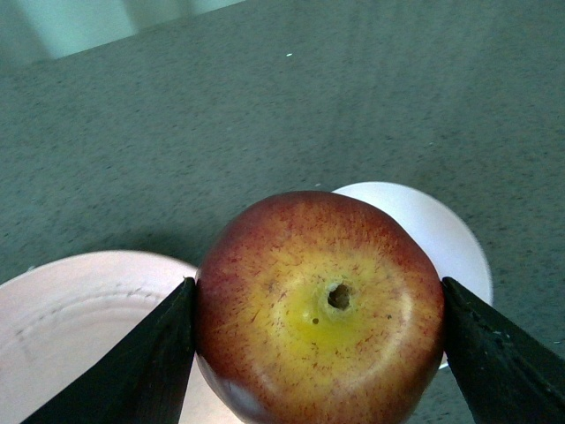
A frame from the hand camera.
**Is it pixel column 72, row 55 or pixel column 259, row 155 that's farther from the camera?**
Pixel column 72, row 55, it's more distant.

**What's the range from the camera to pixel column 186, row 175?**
I'd estimate 0.307 m.

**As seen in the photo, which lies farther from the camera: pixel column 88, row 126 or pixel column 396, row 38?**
Pixel column 396, row 38 is the farther one.

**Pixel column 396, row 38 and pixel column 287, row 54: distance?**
About 0.138 m.

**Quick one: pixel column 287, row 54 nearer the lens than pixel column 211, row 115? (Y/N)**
N.

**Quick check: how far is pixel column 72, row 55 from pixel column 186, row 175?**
Somewhere around 0.232 m.

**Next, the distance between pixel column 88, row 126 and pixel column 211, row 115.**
Looks like 0.118 m.

